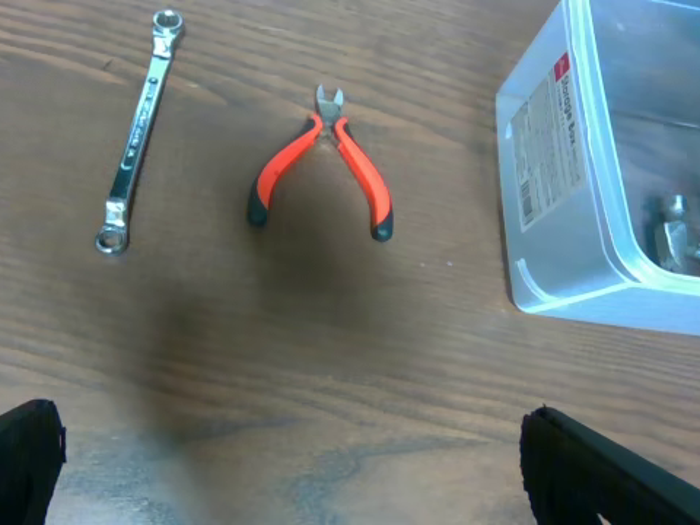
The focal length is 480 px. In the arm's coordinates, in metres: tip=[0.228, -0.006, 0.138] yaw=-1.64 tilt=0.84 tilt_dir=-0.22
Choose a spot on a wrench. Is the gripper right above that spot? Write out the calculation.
Wrench: pixel (165, 43)
Going straight down, the gripper lands at: (241, 438)
Gap right in the picture ≈ -0.059 m
Gap up in the picture ≈ 0.236 m
Picture right, in the arm's axes = (cos(yaw), sin(yaw)) = (cos(-1.64), sin(-1.64)) = (-0.069, -0.998)
Picture up, in the arm's axes = (-sin(yaw), cos(yaw)) = (0.998, -0.069)
Move = gap right * picture right + gap up * picture up = -0.059 * (-0.069, -0.998) + 0.236 * (0.998, -0.069) = (0.240, 0.043) m
Goal = tip + move = (0.228, -0.006) + (0.240, 0.043) = (0.468, 0.037) m
Length of the move = sqrt(0.240^2 + 0.043^2) = 0.244 m
Lined up (within 0.02 m)? 0.244 >= 0.02, so no
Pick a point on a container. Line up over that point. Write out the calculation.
Container: pixel (629, 92)
Going straight down, the gripper lands at: (241, 438)
Gap right in the picture ≈ 0.263 m
Gap up in the picture ≈ 0.232 m
Picture right, in the arm's axes = (cos(yaw), sin(yaw)) = (cos(-1.64), sin(-1.64)) = (-0.069, -0.998)
Picture up, in the arm's axes = (-sin(yaw), cos(yaw)) = (0.998, -0.069)
Move = gap right * picture right + gap up * picture up = 0.263 * (-0.069, -0.998) + 0.232 * (0.998, -0.069) = (0.213, -0.278) m
Goal = tip + move = (0.228, -0.006) + (0.213, -0.278) = (0.441, -0.284) m
Length of the move = sqrt(0.213^2 + (-0.278)^2) = 0.350 m
Lined up to begin with (within 0.02 m)? 0.350 >= 0.02, so no
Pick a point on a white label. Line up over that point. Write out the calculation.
White label: pixel (544, 129)
Going straight down, the gripper lands at: (241, 438)
Gap right in the picture ≈ 0.139 m
Gap up in the picture ≈ 0.145 m
Picture right, in the arm's axes = (cos(yaw), sin(yaw)) = (cos(-1.64), sin(-1.64)) = (-0.069, -0.998)
Picture up, in the arm's axes = (-sin(yaw), cos(yaw)) = (0.998, -0.069)
Move = gap right * picture right + gap up * picture up = 0.139 * (-0.069, -0.998) + 0.145 * (0.998, -0.069) = (0.135, -0.149) m
Goal = tip + move = (0.228, -0.006) + (0.135, -0.149) = (0.363, -0.155) m
Length of the move = sqrt(0.135^2 + (-0.149)^2) = 0.201 m
Lined up to begin with (within 0.02 m)? 0.201 >= 0.02, so no
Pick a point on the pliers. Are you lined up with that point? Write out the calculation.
Pliers: pixel (327, 117)
Going straight down, the gripper lands at: (241, 438)
Gap right in the picture ≈ 0.046 m
Gap up in the picture ≈ 0.194 m
Picture right, in the arm's axes = (cos(yaw), sin(yaw)) = (cos(-1.64), sin(-1.64)) = (-0.069, -0.998)
Picture up, in the arm's axes = (-sin(yaw), cos(yaw)) = (0.998, -0.069)
Move = gap right * picture right + gap up * picture up = 0.046 * (-0.069, -0.998) + 0.194 * (0.998, -0.069) = (0.190, -0.059) m
Goal = tip + move = (0.228, -0.006) + (0.190, -0.059) = (0.418, -0.065) m
Length of the move = sqrt(0.190^2 + (-0.059)^2) = 0.199 m
Lined up (within 0.02 m)? 0.199 >= 0.02, so no
